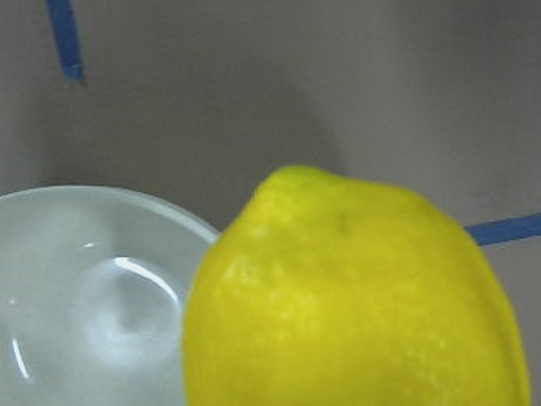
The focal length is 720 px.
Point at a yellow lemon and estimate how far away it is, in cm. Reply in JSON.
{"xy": [355, 366], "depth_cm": 12.2}
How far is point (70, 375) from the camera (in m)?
0.326
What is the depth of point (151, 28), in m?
0.299
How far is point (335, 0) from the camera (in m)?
0.297
